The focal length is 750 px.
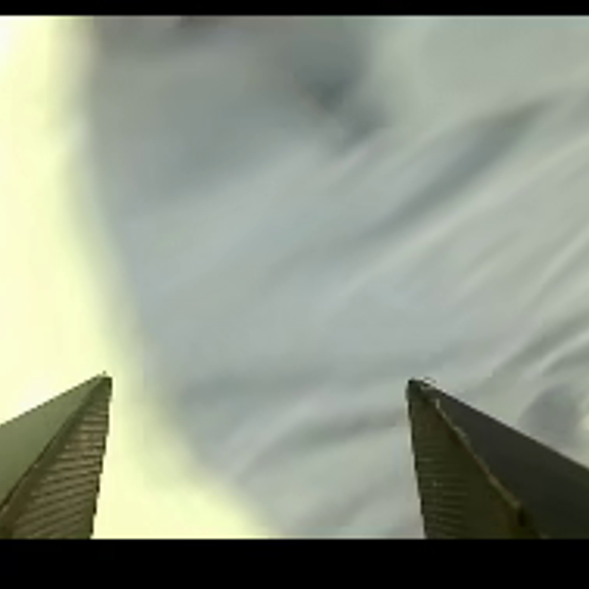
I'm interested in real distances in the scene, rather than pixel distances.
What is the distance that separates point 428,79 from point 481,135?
0.113ft

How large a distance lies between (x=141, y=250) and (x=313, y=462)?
14.2cm

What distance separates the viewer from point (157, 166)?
0.693 feet

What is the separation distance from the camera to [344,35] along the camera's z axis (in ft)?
0.705

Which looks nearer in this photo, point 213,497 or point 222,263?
point 222,263

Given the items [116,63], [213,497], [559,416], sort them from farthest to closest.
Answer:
[559,416] → [213,497] → [116,63]

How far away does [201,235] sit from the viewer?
231mm

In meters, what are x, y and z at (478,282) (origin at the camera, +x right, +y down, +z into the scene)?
(0.073, -0.005, 0.302)

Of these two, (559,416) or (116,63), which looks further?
(559,416)

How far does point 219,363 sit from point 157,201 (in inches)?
2.81

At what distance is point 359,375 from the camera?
0.303m

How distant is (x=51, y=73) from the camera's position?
18.4 cm

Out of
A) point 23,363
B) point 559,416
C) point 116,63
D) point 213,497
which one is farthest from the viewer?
point 559,416

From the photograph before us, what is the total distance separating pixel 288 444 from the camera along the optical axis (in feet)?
1.014

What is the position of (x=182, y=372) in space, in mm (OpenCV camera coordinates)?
(-39, 27, 259)

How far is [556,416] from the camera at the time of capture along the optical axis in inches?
15.49

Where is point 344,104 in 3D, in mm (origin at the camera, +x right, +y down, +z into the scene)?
(15, -58, 228)

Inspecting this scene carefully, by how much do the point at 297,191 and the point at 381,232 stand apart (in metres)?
0.040

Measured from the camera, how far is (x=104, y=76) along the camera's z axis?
19.0 cm

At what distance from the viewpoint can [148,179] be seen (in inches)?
8.35

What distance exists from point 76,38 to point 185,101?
1.34 inches

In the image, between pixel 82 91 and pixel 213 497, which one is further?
pixel 213 497

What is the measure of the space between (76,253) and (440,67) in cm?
12.6
